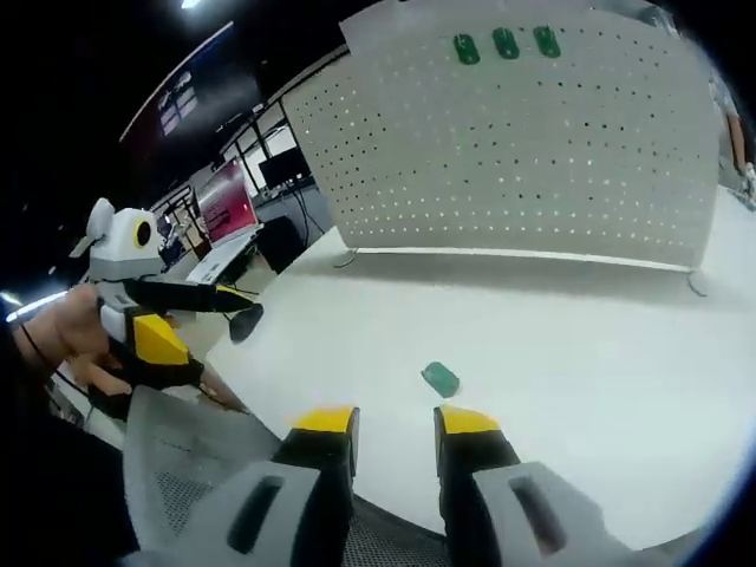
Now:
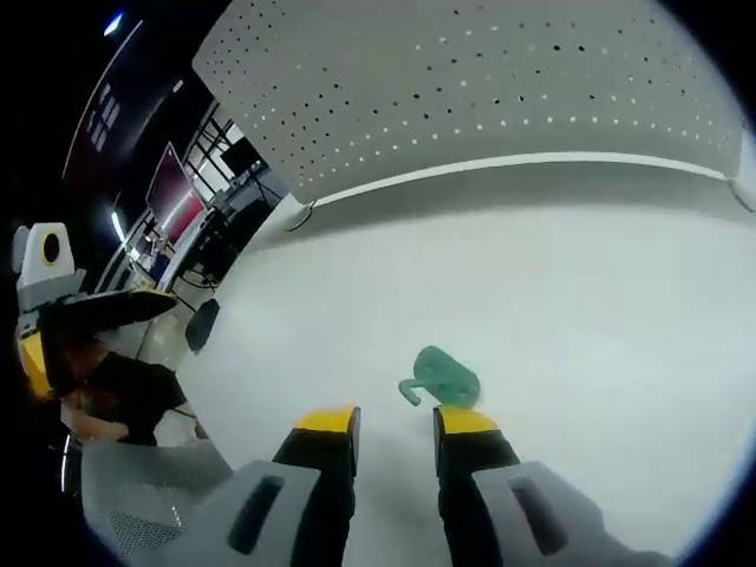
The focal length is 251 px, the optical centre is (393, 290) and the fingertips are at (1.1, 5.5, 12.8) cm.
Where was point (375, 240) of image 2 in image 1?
[405, 293]
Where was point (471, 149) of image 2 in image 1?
[488, 241]
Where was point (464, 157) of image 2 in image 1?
[483, 245]
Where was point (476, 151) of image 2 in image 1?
[491, 243]
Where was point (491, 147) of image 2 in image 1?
[503, 242]
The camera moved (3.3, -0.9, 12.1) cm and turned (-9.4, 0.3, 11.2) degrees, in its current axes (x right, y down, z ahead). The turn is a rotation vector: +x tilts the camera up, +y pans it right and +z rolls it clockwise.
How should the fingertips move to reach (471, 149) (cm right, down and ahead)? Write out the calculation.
Match in image 1: (488, 241)
Lens distortion: too large to triangulate
Depth by eye ≈ 23.5 cm
Right of the camera ≈ 8.7 cm
Down from the camera ≈ -15.5 cm
Offset = (right, down, depth) − fingertips = (8.7, -15.5, 23.5) − (1.1, 5.5, 12.8) = (7.6, -21.0, 10.7) cm
Is that point where the fingertips would close? no
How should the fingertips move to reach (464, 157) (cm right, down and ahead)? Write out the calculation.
Match in image 1: (483, 245)
Lens distortion: too large to triangulate
Depth by eye ≈ 24.7 cm
Right of the camera ≈ 8.1 cm
Down from the camera ≈ -15.0 cm
Offset = (right, down, depth) − fingertips = (8.1, -15.0, 24.7) − (1.1, 5.5, 12.8) = (7.0, -20.5, 11.9) cm
Is that point where the fingertips would close? no
